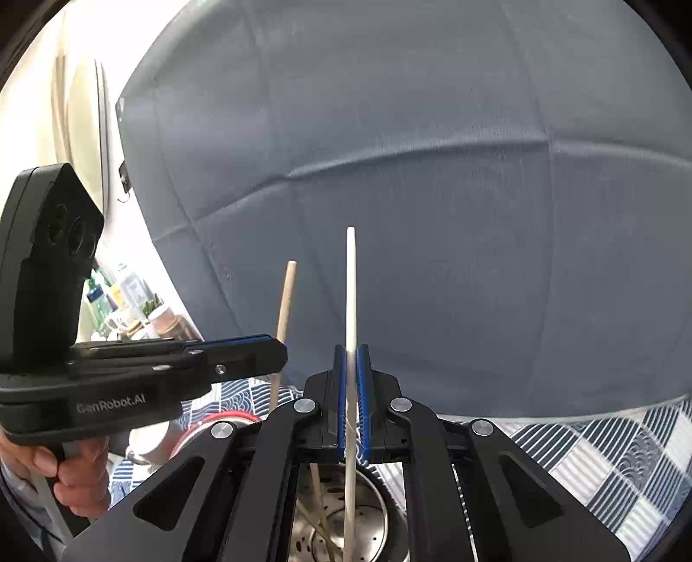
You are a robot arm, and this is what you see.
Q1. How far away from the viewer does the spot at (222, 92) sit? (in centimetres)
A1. 19.0

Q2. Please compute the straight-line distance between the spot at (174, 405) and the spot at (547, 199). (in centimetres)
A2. 23.0

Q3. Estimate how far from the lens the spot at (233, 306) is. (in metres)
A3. 0.368

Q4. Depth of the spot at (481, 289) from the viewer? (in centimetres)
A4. 19.4

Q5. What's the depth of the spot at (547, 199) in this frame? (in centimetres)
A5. 13.4

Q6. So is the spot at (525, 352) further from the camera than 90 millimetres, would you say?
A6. yes

